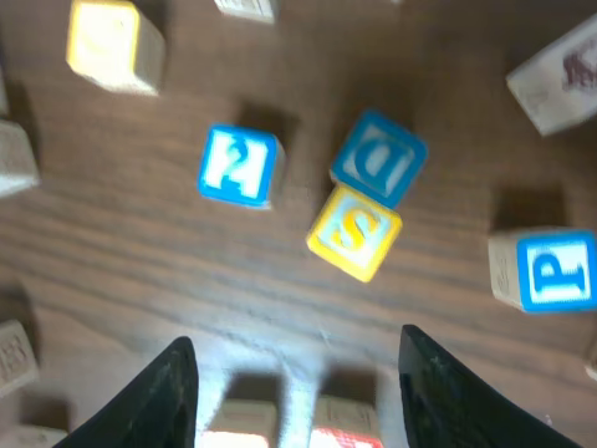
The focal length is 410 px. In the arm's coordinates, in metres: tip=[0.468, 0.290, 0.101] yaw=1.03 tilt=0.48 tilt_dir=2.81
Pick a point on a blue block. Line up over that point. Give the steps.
Blue block: pixel (557, 255)
Where the gripper would land: (309, 302)
Gap right in the image ≈ 0.099 m
Gap up in the image ≈ 0.025 m
Image right, in the arm's axes = (cos(yaw), sin(yaw)) = (cos(1.03), sin(1.03)) = (0.515, 0.857)
Image up, in the arm's axes = (-sin(yaw), cos(yaw)) = (-0.857, 0.515)
Move = gap right * image right + gap up * image up = 0.099 * (0.515, 0.857) + 0.025 * (-0.857, 0.515) = (0.030, 0.098) m
New position = tip + move = (0.468, 0.290) + (0.030, 0.098) = (0.498, 0.388) m
Length of the move = sqrt(0.030^2 + 0.098^2) = 0.102 m
Lined up before the move (within 0.02 m)? 0.102 >= 0.02, so no
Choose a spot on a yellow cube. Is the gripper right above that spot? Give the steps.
Yellow cube: pixel (356, 229)
Where the gripper would land: (309, 302)
Gap right in the image ≈ 0.021 m
Gap up in the image ≈ 0.035 m
Image right, in the arm's axes = (cos(yaw), sin(yaw)) = (cos(1.03), sin(1.03)) = (0.515, 0.857)
Image up, in the arm's axes = (-sin(yaw), cos(yaw)) = (-0.857, 0.515)
Move = gap right * image right + gap up * image up = 0.021 * (0.515, 0.857) + 0.035 * (-0.857, 0.515) = (-0.019, 0.036) m
New position = tip + move = (0.468, 0.290) + (-0.019, 0.036) = (0.449, 0.326) m
Length of the move = sqrt((-0.019)^2 + 0.036^2) = 0.041 m
Lined up (within 0.02 m)? 0.041 >= 0.02, so no
